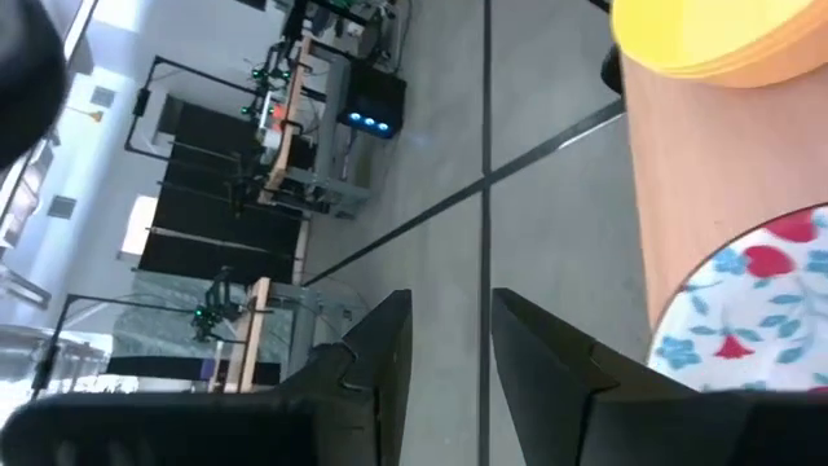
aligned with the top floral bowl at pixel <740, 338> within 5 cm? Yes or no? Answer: no
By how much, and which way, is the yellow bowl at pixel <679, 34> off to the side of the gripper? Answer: right 11.2 cm
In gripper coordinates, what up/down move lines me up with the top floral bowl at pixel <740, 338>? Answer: down 2.4 cm
